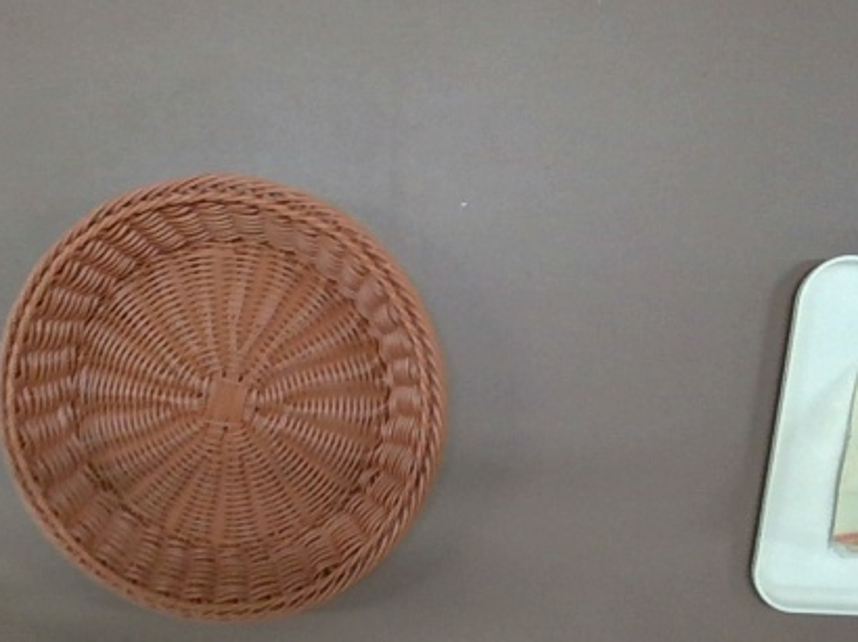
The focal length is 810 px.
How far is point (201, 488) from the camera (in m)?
0.584
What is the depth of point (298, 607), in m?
0.554
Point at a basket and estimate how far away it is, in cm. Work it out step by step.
Position in the image: (220, 387)
Opposite edges: (63, 240), (381, 558)
Size in pixels = sqrt((381 - 63)**2 + (558 - 240)**2) = 450 px
Real size ~ 29.1 cm
Distance = focal length * real size / size in pixels = 810 * 29.1 / 450 = 52.4 cm
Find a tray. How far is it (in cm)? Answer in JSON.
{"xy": [856, 304], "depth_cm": 57.9}
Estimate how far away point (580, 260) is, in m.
0.570
